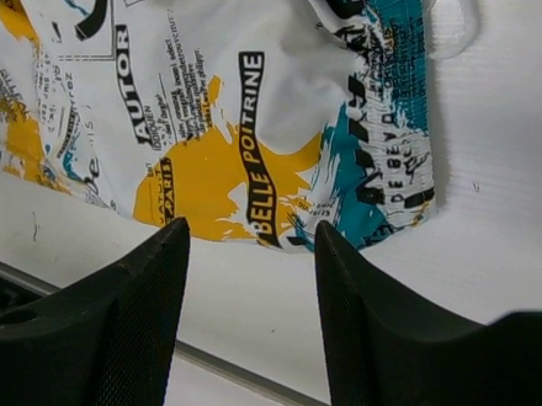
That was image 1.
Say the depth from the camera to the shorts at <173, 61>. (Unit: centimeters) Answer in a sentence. In camera coordinates, the shorts at <173, 61> have a depth of 25.1 cm.
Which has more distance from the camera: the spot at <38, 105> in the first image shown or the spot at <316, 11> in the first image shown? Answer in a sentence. Of the spot at <316, 11> in the first image shown and the spot at <38, 105> in the first image shown, the more remote from the camera is the spot at <38, 105> in the first image shown.
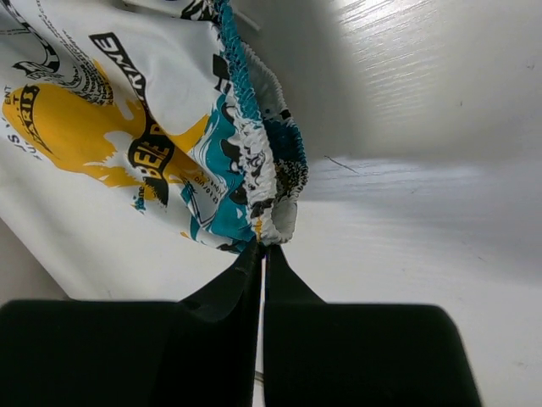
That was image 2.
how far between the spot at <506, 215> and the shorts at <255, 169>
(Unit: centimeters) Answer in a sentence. The spot at <506, 215> and the shorts at <255, 169> sit about 10.1 cm from each other.
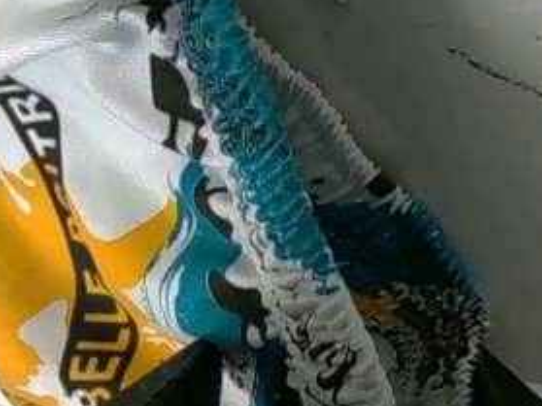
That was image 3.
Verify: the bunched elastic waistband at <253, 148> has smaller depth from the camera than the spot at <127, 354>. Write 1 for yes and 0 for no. 1
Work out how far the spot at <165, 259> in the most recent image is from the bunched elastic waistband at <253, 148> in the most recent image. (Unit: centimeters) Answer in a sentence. The vector from the spot at <165, 259> in the most recent image to the bunched elastic waistband at <253, 148> in the most recent image has a length of 4.9 cm.
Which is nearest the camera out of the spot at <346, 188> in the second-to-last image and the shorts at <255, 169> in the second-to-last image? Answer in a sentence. Of the shorts at <255, 169> in the second-to-last image and the spot at <346, 188> in the second-to-last image, the one nearer the lens is the shorts at <255, 169> in the second-to-last image.
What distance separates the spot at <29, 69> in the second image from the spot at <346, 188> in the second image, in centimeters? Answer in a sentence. The spot at <29, 69> in the second image and the spot at <346, 188> in the second image sit about 16.0 cm from each other.
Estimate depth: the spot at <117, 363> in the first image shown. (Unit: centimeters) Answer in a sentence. The z-distance from the camera to the spot at <117, 363> in the first image shown is 8.3 cm.
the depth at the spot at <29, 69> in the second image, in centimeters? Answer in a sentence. The z-distance from the camera to the spot at <29, 69> in the second image is 15.3 cm.
